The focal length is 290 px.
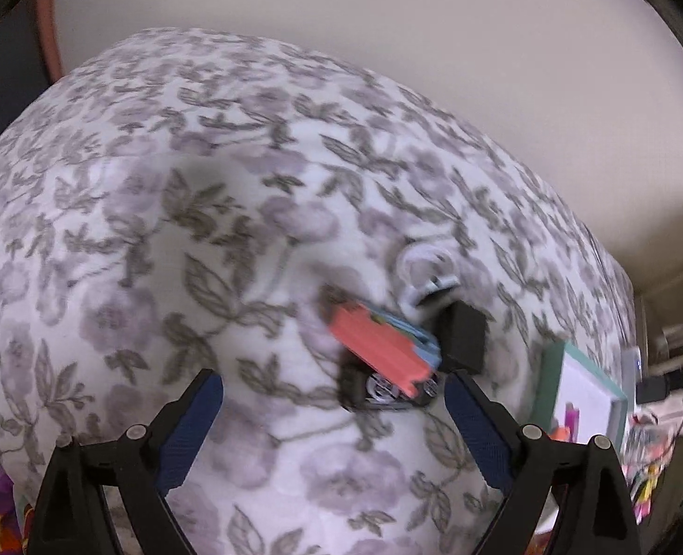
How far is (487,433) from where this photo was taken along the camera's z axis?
7.3cm

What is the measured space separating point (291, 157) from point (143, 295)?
17.6 centimetres

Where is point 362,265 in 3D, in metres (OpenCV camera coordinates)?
(0.016, -0.010, 0.228)

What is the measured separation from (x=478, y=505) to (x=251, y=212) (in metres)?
0.32

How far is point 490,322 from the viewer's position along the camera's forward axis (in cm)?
24.0

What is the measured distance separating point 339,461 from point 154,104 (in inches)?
16.54

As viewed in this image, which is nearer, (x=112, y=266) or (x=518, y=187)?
(x=112, y=266)

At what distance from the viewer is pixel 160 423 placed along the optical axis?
6.7 cm

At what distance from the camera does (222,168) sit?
0.23 metres

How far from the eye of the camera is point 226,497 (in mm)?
137

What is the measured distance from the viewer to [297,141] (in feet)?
0.87

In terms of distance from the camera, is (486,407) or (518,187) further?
(518,187)

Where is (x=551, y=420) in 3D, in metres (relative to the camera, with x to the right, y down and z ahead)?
(0.192, 0.125, 0.183)

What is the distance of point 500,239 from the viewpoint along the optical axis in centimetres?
28.5

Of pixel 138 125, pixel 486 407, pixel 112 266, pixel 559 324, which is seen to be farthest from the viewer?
pixel 559 324

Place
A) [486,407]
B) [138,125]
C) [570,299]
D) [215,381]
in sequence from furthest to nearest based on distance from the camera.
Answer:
1. [570,299]
2. [138,125]
3. [215,381]
4. [486,407]

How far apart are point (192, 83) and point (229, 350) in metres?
0.34

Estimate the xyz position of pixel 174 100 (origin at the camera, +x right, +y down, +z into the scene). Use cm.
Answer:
(-20.2, -22.3, 25.9)

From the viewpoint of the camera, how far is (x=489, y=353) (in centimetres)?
22.7

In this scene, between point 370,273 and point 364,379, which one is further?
point 370,273

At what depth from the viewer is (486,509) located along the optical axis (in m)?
0.17

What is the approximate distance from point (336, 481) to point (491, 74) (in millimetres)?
528

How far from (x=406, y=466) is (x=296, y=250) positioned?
0.606ft
